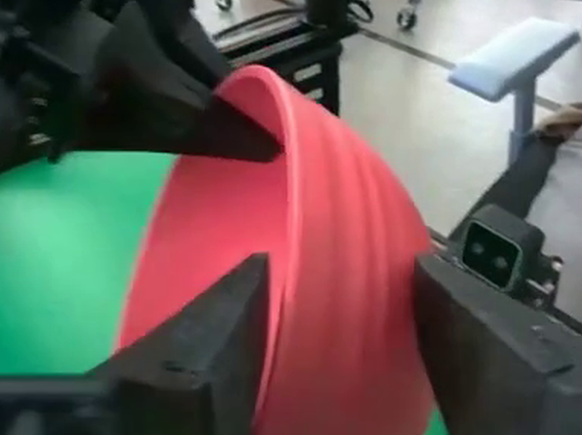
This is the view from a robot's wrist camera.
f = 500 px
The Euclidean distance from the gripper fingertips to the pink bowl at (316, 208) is 2.2 cm.
